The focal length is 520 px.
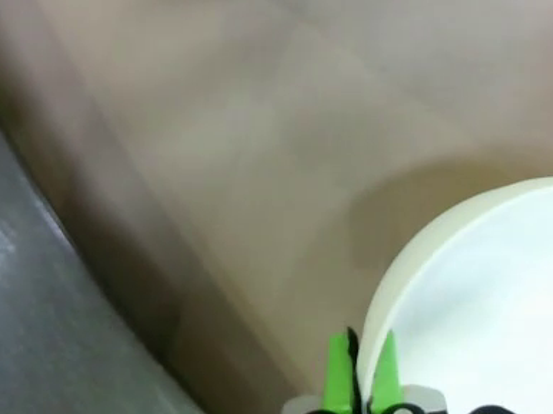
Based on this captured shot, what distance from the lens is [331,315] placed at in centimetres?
18.3

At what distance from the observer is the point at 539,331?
0.558 feet

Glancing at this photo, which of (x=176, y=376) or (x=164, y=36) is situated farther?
(x=176, y=376)

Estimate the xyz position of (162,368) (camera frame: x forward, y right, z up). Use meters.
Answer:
(0.183, -0.042, -0.060)

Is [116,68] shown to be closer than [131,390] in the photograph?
Yes

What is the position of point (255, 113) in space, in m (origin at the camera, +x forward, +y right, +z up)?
(0.157, -0.007, 0.028)

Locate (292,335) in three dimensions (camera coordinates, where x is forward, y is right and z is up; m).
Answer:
(0.185, 0.005, -0.047)

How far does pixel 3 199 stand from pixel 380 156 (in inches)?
4.94

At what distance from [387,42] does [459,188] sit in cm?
5.7

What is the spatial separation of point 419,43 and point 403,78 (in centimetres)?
1.2

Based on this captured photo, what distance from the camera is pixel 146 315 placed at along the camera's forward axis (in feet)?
0.583

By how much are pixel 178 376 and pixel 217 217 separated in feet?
0.217

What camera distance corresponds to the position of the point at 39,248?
0.536ft

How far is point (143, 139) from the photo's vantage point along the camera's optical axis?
156 millimetres

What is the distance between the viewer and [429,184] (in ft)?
0.558

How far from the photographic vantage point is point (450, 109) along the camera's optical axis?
162 mm

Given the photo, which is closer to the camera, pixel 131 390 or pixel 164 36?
pixel 164 36

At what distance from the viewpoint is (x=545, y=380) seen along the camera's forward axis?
172 mm

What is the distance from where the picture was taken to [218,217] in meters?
0.167

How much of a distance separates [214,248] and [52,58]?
80 mm
